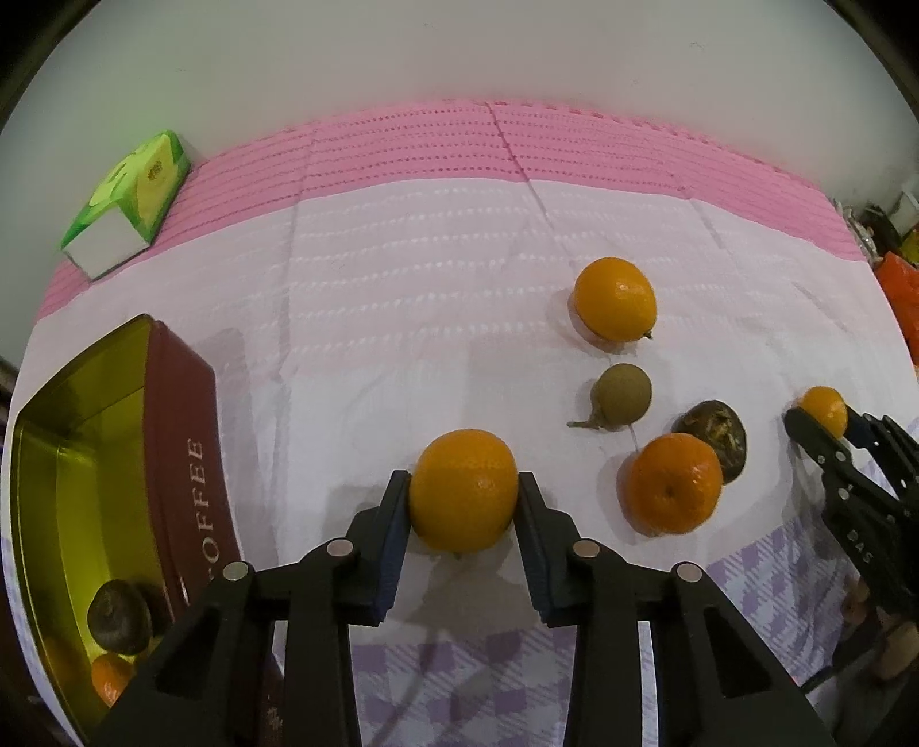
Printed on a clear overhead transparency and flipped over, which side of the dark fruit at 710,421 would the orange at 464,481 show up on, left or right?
Right.
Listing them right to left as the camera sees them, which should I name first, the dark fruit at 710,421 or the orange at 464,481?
The dark fruit.
